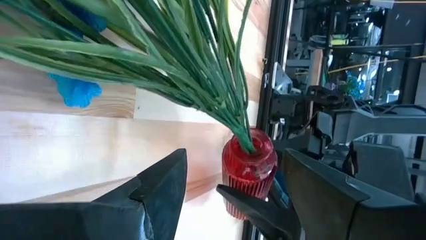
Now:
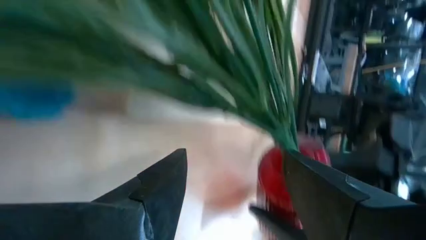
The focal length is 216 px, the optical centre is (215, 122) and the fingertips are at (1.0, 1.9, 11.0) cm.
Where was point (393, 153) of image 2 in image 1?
[320, 140]
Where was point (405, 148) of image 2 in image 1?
[326, 135]
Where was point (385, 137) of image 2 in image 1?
[315, 128]
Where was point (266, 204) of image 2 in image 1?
[230, 183]
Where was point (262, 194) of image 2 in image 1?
[226, 176]
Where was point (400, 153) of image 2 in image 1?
[323, 139]
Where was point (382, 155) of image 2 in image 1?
[311, 141]
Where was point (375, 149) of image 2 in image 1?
[308, 138]
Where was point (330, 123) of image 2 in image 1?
[288, 120]
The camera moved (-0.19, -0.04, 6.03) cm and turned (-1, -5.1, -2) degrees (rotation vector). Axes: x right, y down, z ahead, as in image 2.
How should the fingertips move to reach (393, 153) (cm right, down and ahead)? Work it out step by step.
Match in image 1: (320, 140)
Lens distortion: small
With the camera's turn undone = (320, 140) rotated by (1, 5.1, 2) degrees = (344, 141)
Disparity in x = 344 − 393 = -49 px
Pixels from centre = 344 − 215 = 129 px
Depth = (focal length × move right − pixels from centre × move ahead) / disparity = (216 × (-0.19) − 129 × 6.03) / (-49) = (-41.04 − 777.87) / (-49) = -818.91 / (-49) = 16.7 cm
Right of the camera ≈ 14.0 cm
Down from the camera ≈ 2.5 cm
From the fingertips = (right, down, depth) − fingertips = (14.0, 2.5, 16.7) − (1.0, 1.9, 11.0) = (13.0, 0.6, 5.7) cm
Between the fingers? no
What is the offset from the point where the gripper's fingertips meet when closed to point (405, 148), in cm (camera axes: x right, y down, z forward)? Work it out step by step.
Match in image 1: (326, 135)
Lens distortion: small
With the camera's turn undone = (326, 135) rotated by (1, 5.1, 2) degrees = (351, 136)
Disparity in x = 351 − 405 = -54 px
Pixels from centre = 351 − 215 = 136 px
Depth = (focal length × move right − pixels from centre × move ahead) / disparity = (216 × (-0.19) − 136 × 6.03) / (-54) = (-41.04 − 820.08) / (-54) = -861.12 / (-54) = 15.9 cm
Right of the camera ≈ 14.2 cm
Down from the camera ≈ 1.9 cm
From the fingertips = (right, down, depth) − fingertips = (14.2, 1.9, 15.9) − (1.0, 1.9, 11.0) = (13.2, 0.0, 4.9) cm
Between the fingers? no
